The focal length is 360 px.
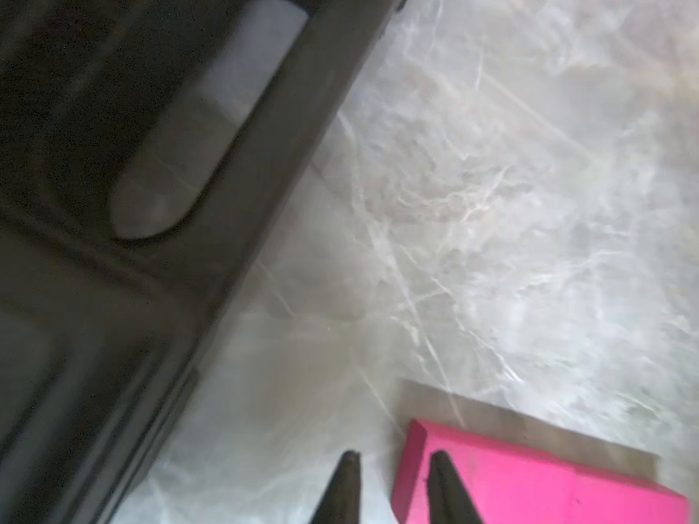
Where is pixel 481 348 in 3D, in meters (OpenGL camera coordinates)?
(0.051, -0.031, -0.133)

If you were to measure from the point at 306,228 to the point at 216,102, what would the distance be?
0.05 m

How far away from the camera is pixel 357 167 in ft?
0.43

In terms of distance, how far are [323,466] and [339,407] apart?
0.02m

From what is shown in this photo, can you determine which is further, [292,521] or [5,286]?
[292,521]

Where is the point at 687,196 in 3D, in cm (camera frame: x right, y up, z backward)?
(16.8, 3.1, -16.1)

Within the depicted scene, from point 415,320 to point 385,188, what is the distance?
46 millimetres

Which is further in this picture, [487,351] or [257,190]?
[487,351]

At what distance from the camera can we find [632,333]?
0.483 ft

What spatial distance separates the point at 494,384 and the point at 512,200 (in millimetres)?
69

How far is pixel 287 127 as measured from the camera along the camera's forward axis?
84mm

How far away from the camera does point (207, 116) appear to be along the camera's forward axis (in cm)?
12.3

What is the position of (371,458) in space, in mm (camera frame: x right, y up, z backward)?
(8, -62, -122)

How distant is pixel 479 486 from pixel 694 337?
0.13m

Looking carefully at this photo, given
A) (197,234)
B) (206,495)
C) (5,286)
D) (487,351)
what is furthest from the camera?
(487,351)

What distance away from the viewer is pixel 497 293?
0.14 m

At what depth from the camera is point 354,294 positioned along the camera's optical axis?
0.13 metres

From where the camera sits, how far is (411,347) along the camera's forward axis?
128 mm

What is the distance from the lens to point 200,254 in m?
0.08

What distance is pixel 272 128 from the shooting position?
8.3cm

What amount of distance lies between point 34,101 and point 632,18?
232mm

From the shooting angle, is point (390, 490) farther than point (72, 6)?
Yes

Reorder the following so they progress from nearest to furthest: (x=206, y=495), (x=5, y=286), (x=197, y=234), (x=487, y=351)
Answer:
(x=5, y=286) → (x=197, y=234) → (x=206, y=495) → (x=487, y=351)
